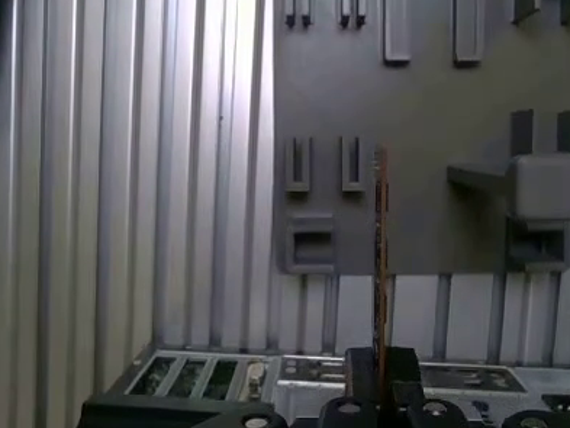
The distance between the lens and pixel <519, 360> is 39.8 cm.
Looking at pixel <530, 399> and pixel <51, 272>, the camera sits closer to pixel <530, 399>.
For pixel <373, 418> versus pixel <164, 311>, the deeper object is pixel <164, 311>.
Pixel <102, 190> appears at a camera distance of 39.9 cm.
The vector from pixel <102, 190> to pixel <530, 399> has a length of 30.7 cm.
